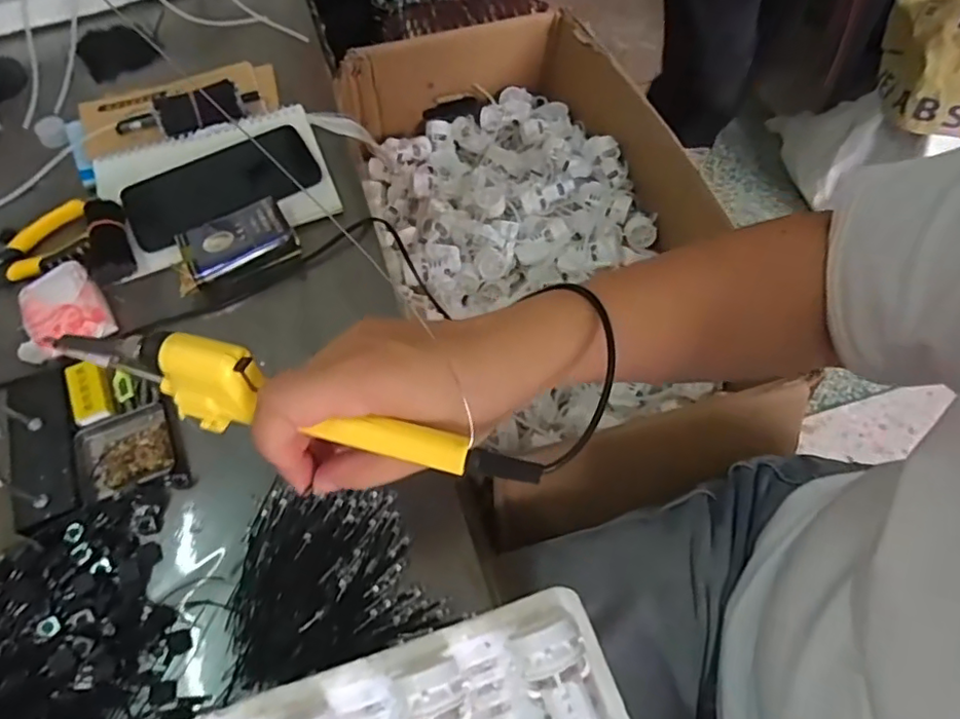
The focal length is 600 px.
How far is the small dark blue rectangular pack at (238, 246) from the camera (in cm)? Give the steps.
Opposite edges: (180, 287), (298, 238)
Physical size parallel to the image plane ~ 10.5 cm
Size in pixels = sqrt((298 - 180)**2 + (287 - 238)**2) = 128 px
Distance from the camera = focal length * physical size / size in pixels = 600 * 10.5 / 128 = 49.2 cm
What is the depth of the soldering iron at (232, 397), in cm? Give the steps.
Opposite edges: (53, 345), (468, 449)
Physical size parallel to the image plane ~ 19.3 cm
Size in pixels = sqrt((468 - 53)**2 + (449 - 345)**2) = 428 px
Distance from the camera = focal length * physical size / size in pixels = 600 * 19.3 / 428 = 27.1 cm
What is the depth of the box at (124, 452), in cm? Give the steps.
Opposite edges: (76, 468), (170, 438)
Physical size parallel to the image plane ~ 6.9 cm
Size in pixels = sqrt((170 - 76)**2 + (468 - 438)**2) = 99 px
Distance from the camera = focal length * physical size / size in pixels = 600 * 6.9 / 99 = 41.8 cm
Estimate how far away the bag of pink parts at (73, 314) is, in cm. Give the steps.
Opposite edges: (17, 354), (114, 315)
Physical size parallel to the image plane ~ 8.3 cm
Size in pixels = sqrt((114 - 17)**2 + (354 - 315)**2) = 105 px
Distance from the camera = focal length * physical size / size in pixels = 600 * 8.3 / 105 = 47.4 cm
